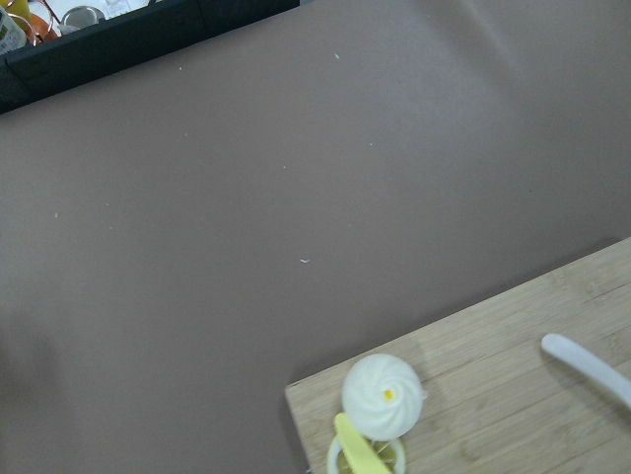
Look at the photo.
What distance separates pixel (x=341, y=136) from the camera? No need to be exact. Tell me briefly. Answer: Pixel (x=341, y=136) sits about 438 mm away.
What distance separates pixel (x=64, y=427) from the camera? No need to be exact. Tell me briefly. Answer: Pixel (x=64, y=427) sits about 337 mm away.
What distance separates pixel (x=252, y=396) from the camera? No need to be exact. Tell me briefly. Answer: Pixel (x=252, y=396) sits about 352 mm away.
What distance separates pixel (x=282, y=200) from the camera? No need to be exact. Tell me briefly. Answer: Pixel (x=282, y=200) sits about 412 mm away.
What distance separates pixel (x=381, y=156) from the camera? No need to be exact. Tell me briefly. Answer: Pixel (x=381, y=156) sits about 434 mm away.
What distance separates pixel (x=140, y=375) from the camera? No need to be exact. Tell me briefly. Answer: Pixel (x=140, y=375) sits about 353 mm away.
